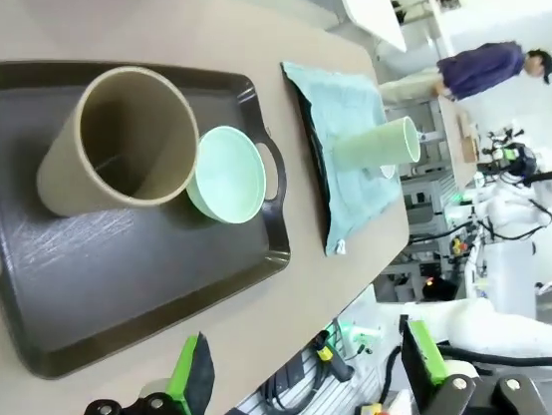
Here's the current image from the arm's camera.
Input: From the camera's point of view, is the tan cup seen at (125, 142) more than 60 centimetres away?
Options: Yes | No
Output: No
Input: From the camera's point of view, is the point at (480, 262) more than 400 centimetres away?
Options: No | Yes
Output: No
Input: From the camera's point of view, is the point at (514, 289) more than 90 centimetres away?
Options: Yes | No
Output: Yes
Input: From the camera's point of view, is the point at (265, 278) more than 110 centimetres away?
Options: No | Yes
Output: No
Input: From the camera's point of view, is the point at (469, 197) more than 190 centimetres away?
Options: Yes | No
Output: Yes
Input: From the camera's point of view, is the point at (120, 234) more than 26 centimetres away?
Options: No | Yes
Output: Yes
